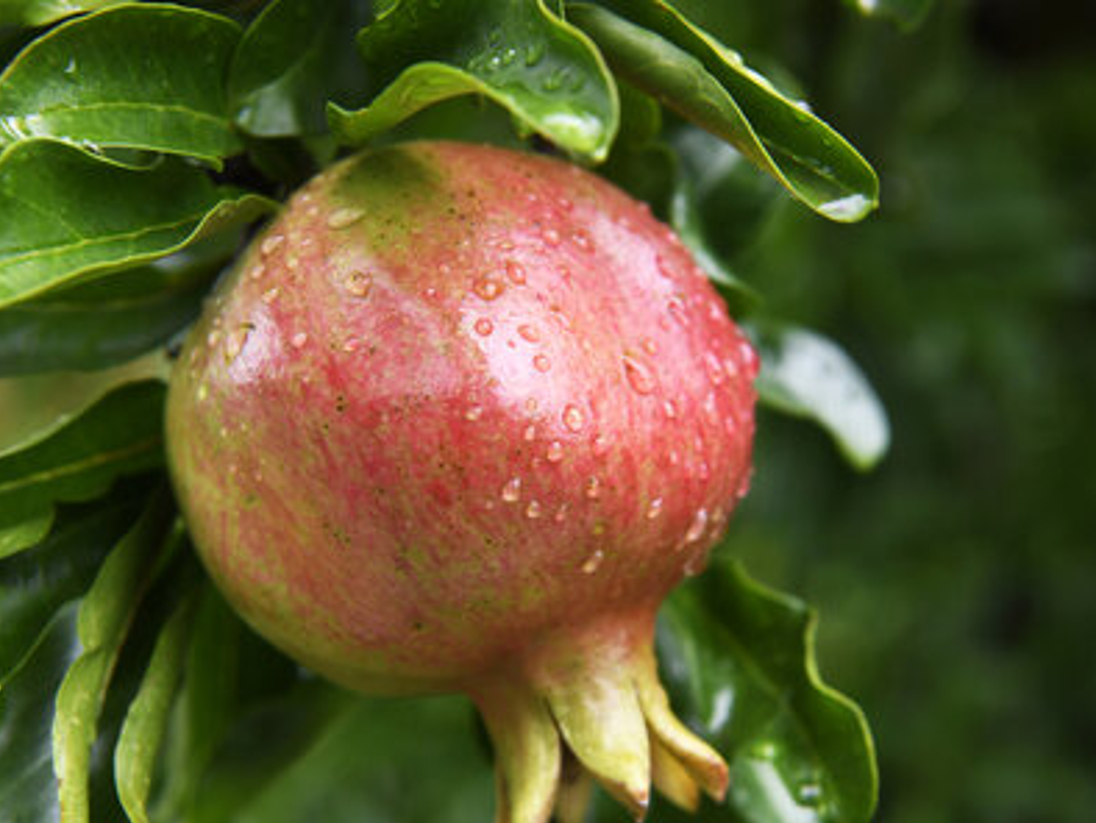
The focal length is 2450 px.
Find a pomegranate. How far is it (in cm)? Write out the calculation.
Location: (474, 454)
Opposite edges: (351, 159), (635, 810)
Size in pixels = sqrt((635 - 351)**2 + (810 - 159)**2) = 710 px
Real size ~ 9.7 cm
Distance = focal length * real size / size in pixels = 2450 * 9.7 / 710 = 33.5 cm
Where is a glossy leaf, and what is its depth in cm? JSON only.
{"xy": [65, 323], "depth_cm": 37.5}
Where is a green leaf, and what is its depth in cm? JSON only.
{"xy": [84, 715], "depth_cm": 34.7}
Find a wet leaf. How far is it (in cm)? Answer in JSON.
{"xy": [15, 485], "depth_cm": 35.9}
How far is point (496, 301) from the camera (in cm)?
32.8
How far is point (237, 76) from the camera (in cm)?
35.1
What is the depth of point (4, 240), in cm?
31.9
